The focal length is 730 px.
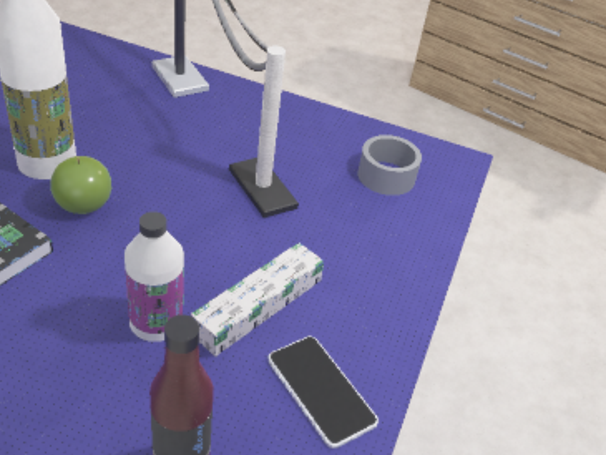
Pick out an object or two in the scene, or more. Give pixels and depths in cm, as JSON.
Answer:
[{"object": "phone", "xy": [322, 392], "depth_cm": 86.5}, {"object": "bottle", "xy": [181, 409], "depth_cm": 66.7}]

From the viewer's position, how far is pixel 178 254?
837 mm

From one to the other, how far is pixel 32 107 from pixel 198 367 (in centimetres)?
53.3

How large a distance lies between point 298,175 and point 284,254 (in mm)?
226

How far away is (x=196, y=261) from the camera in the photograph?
1.01 meters

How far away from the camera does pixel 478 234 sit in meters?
2.18

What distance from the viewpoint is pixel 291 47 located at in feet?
9.41

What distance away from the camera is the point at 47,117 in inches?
40.41

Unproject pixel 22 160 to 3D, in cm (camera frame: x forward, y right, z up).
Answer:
(107.9, -41.6, 10.0)

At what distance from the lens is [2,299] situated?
920mm

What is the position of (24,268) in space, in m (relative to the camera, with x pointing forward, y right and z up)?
(0.960, -0.368, -0.054)

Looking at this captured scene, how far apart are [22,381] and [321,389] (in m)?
0.35

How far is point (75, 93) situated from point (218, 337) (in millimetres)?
611

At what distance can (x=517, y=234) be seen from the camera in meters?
2.20

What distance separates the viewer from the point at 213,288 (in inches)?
38.41
